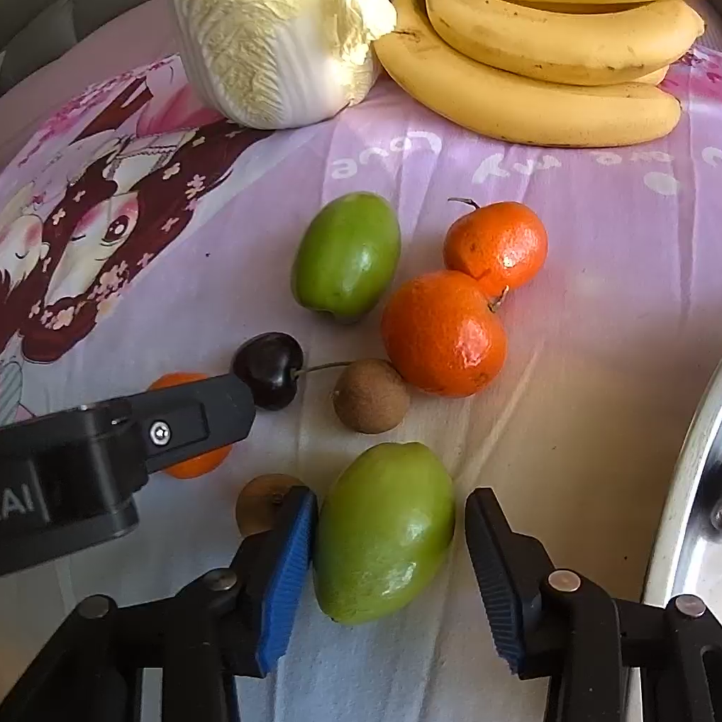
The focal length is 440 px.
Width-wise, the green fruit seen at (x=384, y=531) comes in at 1.4 inches.
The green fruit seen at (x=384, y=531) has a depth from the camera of 4.1 inches.
